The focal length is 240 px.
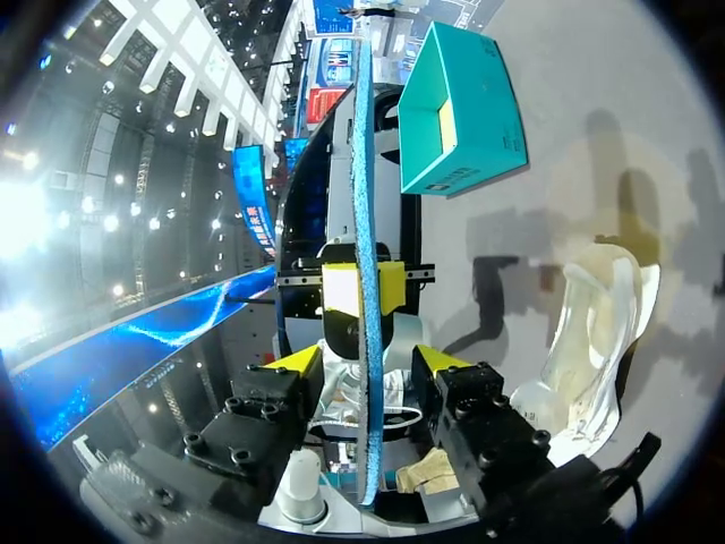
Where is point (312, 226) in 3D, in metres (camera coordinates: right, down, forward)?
(-0.618, -0.396, 2.616)

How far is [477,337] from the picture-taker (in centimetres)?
49.0

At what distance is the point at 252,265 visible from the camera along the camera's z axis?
6697 millimetres

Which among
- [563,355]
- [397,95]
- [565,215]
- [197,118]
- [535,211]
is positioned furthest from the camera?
[197,118]

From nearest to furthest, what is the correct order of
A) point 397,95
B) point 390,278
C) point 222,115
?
point 390,278, point 397,95, point 222,115

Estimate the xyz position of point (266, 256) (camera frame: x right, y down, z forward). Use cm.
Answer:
(-303.1, -14.9, 680.4)

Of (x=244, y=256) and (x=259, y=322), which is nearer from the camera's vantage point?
(x=259, y=322)

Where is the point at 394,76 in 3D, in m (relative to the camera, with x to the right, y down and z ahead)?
(0.606, -4.110, 4.162)

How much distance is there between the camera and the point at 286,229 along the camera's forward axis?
254.6cm

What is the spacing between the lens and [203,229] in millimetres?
5200

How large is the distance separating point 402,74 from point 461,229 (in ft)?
17.254

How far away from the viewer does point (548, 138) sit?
0.245 meters

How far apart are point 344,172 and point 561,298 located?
2.497m

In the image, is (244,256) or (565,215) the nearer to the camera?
(565,215)

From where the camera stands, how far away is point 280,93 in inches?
232.74

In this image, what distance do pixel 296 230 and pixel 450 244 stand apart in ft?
7.276

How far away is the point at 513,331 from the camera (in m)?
0.360

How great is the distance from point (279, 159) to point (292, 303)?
5.167 meters

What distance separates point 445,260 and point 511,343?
1.210 feet

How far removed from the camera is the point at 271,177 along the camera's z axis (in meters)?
6.139

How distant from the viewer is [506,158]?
0.308 meters

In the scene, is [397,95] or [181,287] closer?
[397,95]

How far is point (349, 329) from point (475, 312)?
40.1 cm
